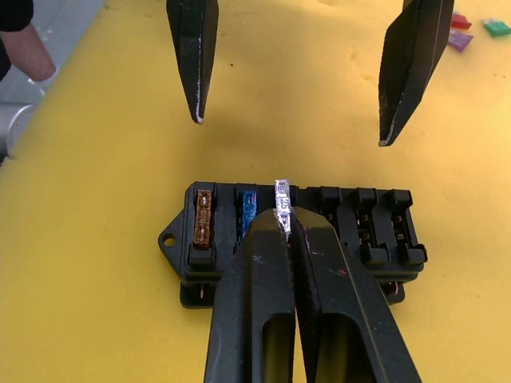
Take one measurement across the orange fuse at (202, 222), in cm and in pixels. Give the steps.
Physical size: about 2.2 cm
Edges: (201, 247), (205, 190)
Size in the image = sqrt((205 - 201)^2 + (247 - 190)^2) = 57 px
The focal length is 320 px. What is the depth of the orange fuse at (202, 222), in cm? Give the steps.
Depth = focal length * physical size / size in the image = 320 * 2.2 / 57 = 12.4 cm
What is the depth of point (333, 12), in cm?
22.1
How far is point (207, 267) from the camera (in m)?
0.11
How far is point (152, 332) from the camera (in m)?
0.12
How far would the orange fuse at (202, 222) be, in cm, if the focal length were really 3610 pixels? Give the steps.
Depth = focal length * physical size / size in the image = 3610 * 2.2 / 57 = 139.3 cm
